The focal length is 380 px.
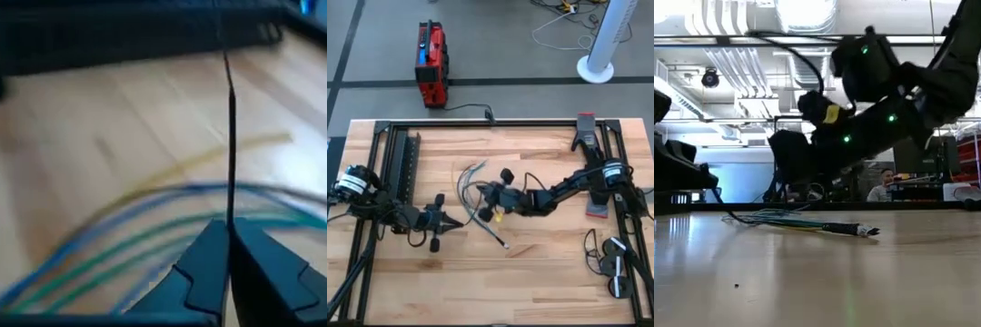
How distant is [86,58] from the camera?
0.311m

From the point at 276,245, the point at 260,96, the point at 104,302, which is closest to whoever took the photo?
the point at 276,245

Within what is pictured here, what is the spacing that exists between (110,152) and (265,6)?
0.785 feet

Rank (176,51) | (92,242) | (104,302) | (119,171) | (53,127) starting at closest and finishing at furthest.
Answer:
(104,302), (92,242), (119,171), (53,127), (176,51)

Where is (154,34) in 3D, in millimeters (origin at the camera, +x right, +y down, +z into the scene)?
(-7, -110, 326)

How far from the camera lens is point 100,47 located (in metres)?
0.312

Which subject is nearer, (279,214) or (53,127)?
(279,214)

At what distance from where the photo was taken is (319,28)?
401 mm

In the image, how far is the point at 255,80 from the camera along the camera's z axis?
32.4 centimetres

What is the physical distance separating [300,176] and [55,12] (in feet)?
0.690

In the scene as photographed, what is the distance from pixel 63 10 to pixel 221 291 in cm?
27.5

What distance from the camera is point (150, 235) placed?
0.180 meters

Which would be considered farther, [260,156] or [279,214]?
[260,156]

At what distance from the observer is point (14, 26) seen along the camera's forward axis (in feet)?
0.910

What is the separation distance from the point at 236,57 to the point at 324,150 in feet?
0.505

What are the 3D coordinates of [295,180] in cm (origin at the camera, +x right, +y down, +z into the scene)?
(8.0, 1.0, 21.9)

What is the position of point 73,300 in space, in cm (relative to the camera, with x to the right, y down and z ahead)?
(-3.5, 5.4, 15.2)

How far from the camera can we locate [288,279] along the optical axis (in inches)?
2.60

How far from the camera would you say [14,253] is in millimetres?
169

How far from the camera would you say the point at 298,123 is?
27.2cm

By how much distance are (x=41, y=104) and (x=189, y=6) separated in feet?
0.510

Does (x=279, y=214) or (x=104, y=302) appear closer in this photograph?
(x=104, y=302)

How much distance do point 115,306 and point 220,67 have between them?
0.248 meters
